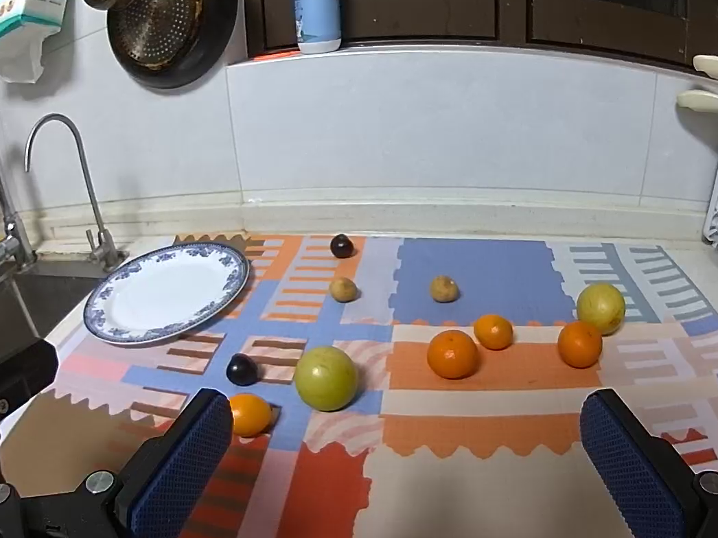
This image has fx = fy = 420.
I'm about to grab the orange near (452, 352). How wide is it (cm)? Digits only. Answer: 4.0
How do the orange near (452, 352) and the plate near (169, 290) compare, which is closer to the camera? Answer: orange
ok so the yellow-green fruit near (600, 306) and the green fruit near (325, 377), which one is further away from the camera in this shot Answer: yellow-green fruit
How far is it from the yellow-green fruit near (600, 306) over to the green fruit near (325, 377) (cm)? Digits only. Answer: 24.6
